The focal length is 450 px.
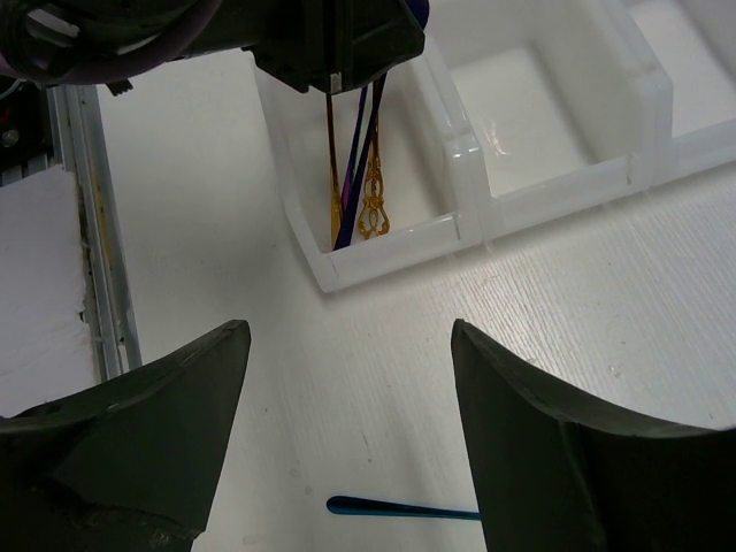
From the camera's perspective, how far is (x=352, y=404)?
327mm

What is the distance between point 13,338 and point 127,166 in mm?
184

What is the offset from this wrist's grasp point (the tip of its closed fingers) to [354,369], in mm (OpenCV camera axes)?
(-4, 48, 185)

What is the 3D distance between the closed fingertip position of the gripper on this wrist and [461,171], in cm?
17.8

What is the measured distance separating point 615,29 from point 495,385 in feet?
0.975

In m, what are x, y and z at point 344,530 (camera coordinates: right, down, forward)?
(-0.016, 0.168, 0.304)

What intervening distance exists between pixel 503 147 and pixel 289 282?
20.5 cm

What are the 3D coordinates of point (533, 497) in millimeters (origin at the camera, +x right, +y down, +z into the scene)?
(29, 38, 79)

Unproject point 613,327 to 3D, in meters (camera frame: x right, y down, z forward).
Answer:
(0.171, 0.031, 0.312)

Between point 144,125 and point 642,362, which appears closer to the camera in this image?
point 642,362

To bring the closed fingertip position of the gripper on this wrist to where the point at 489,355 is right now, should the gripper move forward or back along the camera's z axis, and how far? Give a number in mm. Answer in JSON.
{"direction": "back", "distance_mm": 39}

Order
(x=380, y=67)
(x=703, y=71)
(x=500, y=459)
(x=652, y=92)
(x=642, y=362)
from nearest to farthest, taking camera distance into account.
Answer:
(x=500, y=459)
(x=380, y=67)
(x=652, y=92)
(x=642, y=362)
(x=703, y=71)

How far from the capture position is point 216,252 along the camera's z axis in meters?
0.384

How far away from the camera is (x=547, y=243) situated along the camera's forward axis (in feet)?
1.104

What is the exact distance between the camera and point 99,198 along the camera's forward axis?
42.6 cm

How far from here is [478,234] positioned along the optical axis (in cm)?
31.6

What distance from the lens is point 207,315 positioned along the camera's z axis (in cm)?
36.9

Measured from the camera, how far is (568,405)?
0.081 metres

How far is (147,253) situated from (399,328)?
234 millimetres

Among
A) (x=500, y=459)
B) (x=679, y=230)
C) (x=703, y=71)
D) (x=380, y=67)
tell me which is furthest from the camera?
(x=703, y=71)

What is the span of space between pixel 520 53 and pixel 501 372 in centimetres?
37.5

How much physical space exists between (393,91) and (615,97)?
0.180m

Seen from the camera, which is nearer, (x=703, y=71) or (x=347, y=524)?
(x=347, y=524)

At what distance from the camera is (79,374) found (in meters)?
0.368

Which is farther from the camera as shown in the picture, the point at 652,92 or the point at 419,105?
the point at 419,105

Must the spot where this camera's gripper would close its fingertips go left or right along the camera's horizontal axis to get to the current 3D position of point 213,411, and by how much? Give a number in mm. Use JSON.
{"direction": "left", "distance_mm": 34}

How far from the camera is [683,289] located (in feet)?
1.019
